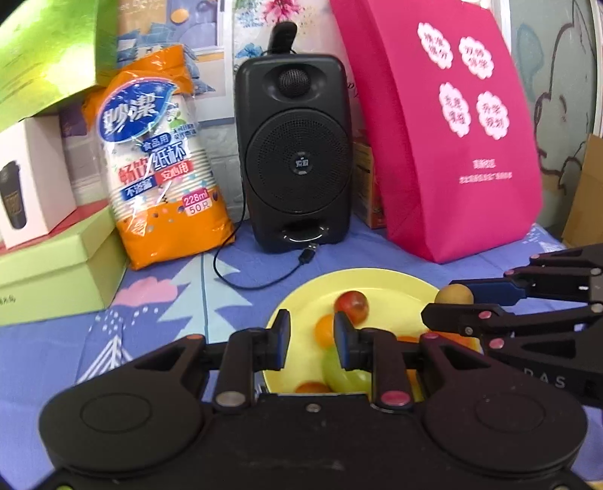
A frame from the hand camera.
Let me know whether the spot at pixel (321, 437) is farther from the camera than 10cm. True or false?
false
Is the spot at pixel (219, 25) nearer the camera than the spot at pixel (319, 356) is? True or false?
false
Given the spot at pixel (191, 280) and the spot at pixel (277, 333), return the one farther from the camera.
the spot at pixel (191, 280)
